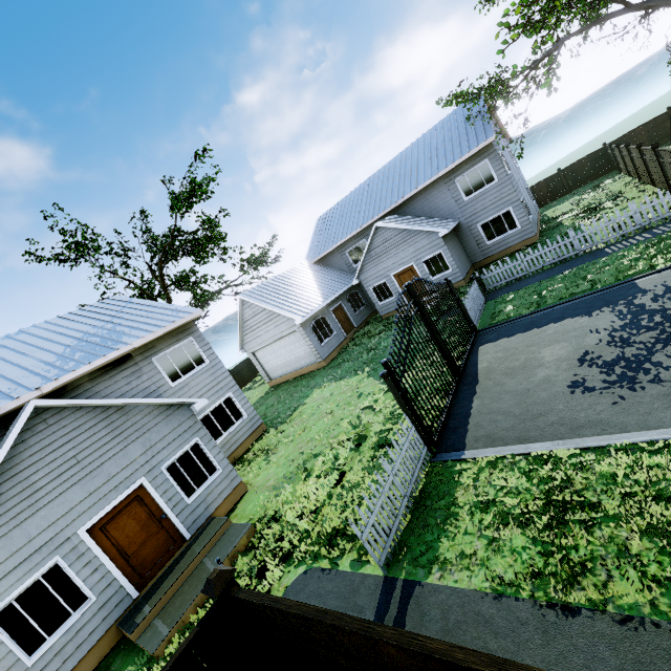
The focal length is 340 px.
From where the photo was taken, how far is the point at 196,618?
23.8ft

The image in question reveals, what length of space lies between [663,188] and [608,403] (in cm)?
1483

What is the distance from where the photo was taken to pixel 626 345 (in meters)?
7.73

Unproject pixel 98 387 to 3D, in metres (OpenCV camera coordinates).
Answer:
(-8.29, 1.81, 11.72)

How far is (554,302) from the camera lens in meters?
11.8

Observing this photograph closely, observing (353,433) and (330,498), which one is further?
(353,433)

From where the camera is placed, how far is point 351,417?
39.7 ft

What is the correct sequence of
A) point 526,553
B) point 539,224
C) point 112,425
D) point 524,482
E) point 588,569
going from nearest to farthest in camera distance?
1. point 588,569
2. point 526,553
3. point 524,482
4. point 112,425
5. point 539,224

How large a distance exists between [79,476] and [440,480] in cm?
868

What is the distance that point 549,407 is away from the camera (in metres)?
7.33

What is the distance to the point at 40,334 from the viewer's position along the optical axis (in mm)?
13750

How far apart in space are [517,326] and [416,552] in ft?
28.6

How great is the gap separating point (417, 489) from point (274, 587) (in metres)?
3.65

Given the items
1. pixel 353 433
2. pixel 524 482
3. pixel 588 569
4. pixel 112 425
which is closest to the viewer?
pixel 588 569

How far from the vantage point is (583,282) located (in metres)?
11.8

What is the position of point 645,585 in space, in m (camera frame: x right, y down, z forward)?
(3.43, 2.77, 3.71)

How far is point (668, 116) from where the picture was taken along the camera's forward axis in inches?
927

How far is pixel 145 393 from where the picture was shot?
1273cm

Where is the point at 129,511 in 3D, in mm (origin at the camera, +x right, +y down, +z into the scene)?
(-5435, 4633, 8852)

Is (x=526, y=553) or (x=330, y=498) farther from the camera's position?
(x=330, y=498)

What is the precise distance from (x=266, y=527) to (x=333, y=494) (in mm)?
2049

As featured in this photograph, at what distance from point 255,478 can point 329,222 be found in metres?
22.0

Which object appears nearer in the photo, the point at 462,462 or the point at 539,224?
the point at 462,462
